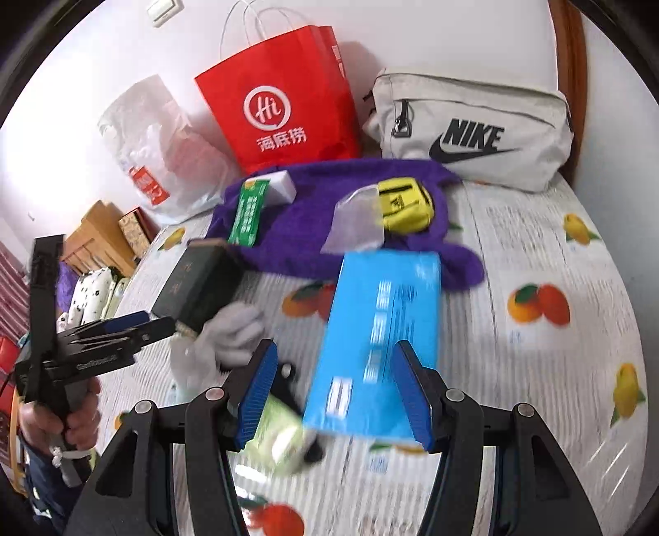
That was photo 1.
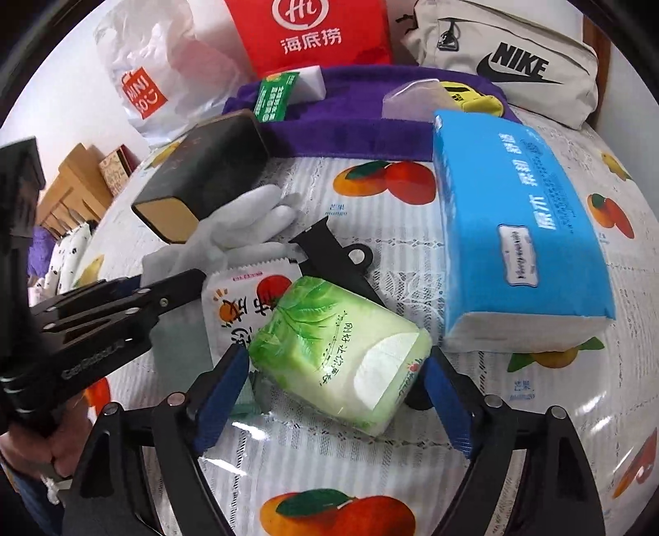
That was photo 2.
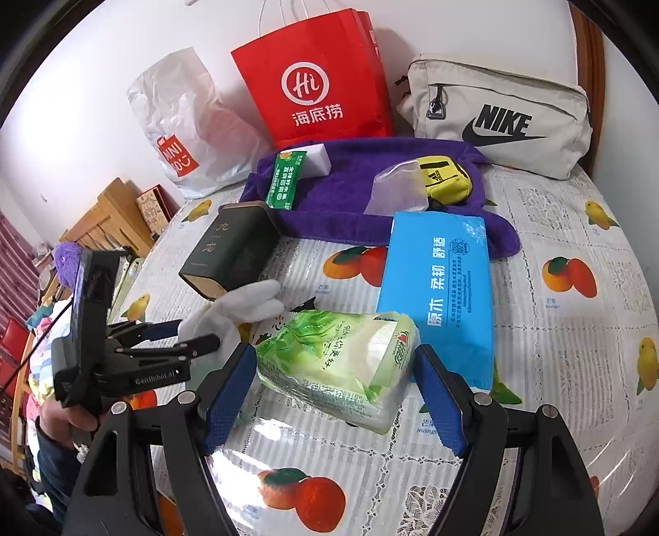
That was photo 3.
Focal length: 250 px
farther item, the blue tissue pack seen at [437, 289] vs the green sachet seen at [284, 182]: the green sachet
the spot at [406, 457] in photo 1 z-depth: 163 mm
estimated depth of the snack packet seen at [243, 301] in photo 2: 138 mm
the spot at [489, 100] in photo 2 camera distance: 167 mm
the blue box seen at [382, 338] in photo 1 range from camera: 172 mm
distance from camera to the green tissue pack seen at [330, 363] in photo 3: 109 mm
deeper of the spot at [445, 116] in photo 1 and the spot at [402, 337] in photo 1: the spot at [445, 116] in photo 1
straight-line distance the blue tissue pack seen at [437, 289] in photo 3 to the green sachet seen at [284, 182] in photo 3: 295 mm
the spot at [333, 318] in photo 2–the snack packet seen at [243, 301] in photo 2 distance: 55 mm
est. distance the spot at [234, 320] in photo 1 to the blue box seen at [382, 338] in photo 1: 171 mm
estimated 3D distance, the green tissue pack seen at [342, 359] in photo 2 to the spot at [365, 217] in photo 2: 108 mm
